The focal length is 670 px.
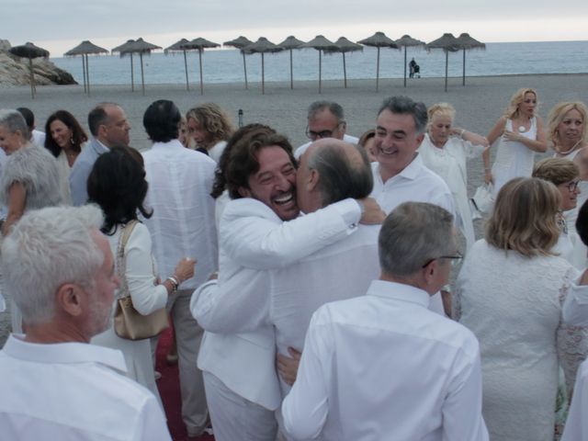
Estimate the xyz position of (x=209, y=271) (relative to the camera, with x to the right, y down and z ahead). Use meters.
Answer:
(-0.57, 0.34, 4.53)

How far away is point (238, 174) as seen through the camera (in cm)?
265

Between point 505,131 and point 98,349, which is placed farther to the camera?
point 505,131

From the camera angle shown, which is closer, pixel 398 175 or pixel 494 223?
pixel 494 223

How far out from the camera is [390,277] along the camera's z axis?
214 cm

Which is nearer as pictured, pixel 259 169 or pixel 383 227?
pixel 383 227

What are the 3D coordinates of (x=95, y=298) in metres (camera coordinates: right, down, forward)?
(-0.54, 0.21, 1.80)

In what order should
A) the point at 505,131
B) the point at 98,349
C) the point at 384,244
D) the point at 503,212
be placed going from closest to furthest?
the point at 98,349, the point at 384,244, the point at 503,212, the point at 505,131

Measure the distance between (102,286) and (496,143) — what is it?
1530cm

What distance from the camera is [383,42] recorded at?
33.1 m

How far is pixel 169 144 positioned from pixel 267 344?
2270 millimetres

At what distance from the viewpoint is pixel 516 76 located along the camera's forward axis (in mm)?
40219

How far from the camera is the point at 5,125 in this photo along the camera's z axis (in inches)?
223

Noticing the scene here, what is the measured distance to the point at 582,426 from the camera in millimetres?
2184

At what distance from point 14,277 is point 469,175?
36.3 ft

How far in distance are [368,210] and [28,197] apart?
2.55 m

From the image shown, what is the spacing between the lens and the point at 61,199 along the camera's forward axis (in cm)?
432

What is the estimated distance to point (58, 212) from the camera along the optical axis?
73.3 inches

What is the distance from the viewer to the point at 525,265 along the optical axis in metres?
2.87

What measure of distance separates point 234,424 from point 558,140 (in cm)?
442

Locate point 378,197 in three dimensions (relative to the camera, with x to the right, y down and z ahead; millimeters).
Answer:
(517, -139, 4121)

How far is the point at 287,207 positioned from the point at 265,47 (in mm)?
31007

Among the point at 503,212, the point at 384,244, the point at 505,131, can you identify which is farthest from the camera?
the point at 505,131
